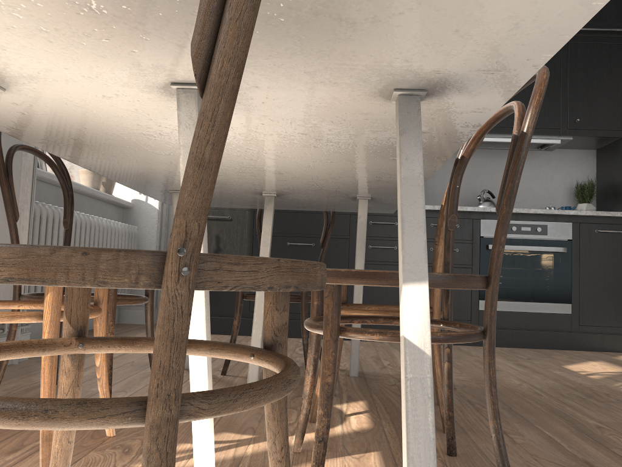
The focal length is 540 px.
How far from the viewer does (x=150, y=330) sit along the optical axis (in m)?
1.90

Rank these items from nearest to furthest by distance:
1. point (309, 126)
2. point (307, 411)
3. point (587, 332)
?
point (309, 126)
point (307, 411)
point (587, 332)

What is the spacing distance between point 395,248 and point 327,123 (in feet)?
8.77

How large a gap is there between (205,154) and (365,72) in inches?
20.0

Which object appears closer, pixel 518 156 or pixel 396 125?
pixel 396 125

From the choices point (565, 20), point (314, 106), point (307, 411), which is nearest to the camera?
point (565, 20)

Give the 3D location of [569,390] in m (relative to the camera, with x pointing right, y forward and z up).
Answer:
(1.08, 2.25, -0.64)

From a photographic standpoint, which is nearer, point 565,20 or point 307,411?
point 565,20

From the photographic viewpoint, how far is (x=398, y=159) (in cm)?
86

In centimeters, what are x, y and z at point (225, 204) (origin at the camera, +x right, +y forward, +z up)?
(-40, 250, 16)

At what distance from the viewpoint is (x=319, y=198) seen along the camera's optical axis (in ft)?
7.23

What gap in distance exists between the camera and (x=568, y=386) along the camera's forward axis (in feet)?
7.66

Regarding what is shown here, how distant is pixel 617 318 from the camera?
365 cm

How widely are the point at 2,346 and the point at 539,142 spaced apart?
4.00m

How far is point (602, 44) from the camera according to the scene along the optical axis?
13.1 feet

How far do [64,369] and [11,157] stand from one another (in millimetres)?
1232

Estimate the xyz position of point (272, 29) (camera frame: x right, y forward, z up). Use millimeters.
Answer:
(-50, 694, 269)

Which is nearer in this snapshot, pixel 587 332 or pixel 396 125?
pixel 396 125

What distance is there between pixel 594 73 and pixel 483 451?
3.53 m

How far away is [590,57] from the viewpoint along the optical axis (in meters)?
3.98

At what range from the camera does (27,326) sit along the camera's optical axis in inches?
95.4

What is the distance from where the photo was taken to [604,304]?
3.66 metres

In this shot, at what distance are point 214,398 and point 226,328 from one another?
3.36 m
